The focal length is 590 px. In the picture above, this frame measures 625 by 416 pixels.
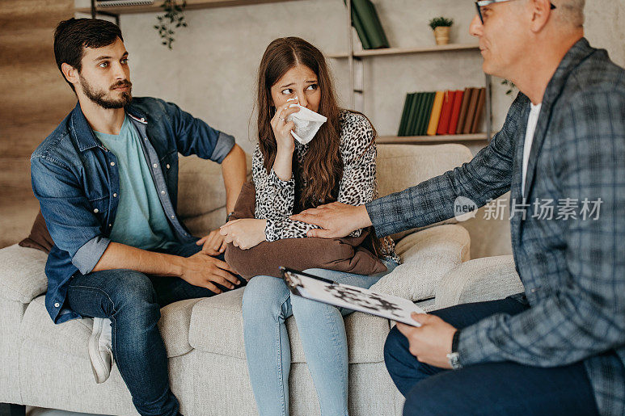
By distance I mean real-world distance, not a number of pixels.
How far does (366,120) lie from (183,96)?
2061mm

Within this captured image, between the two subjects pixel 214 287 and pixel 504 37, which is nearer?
pixel 504 37

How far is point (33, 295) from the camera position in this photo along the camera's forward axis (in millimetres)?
2026

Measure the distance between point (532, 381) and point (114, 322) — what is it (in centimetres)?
124

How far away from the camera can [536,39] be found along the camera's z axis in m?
1.09

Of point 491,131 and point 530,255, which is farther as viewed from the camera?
point 491,131

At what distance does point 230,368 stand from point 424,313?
863 millimetres

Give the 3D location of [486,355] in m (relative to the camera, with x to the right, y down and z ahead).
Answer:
(0.31, 0.26, 1.04)

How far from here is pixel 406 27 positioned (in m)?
3.28

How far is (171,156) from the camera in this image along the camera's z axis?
230cm

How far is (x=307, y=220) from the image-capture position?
174 cm

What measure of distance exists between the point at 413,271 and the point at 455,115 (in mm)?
1565

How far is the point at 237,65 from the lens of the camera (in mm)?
3579

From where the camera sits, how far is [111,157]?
2073 millimetres

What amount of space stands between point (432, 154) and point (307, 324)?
3.38 ft

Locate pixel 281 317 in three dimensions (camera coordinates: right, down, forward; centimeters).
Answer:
(-9, 31, 169)

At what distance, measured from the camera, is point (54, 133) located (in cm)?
203

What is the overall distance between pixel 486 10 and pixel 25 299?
5.61 ft

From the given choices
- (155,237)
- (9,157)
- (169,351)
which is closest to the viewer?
(169,351)

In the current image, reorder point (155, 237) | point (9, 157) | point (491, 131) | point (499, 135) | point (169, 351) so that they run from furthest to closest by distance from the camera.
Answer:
point (9, 157)
point (491, 131)
point (155, 237)
point (169, 351)
point (499, 135)

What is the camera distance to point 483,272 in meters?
1.61

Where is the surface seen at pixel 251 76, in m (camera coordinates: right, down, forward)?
(-0.37, -0.79, 3.56)

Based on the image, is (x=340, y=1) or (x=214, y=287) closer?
(x=214, y=287)
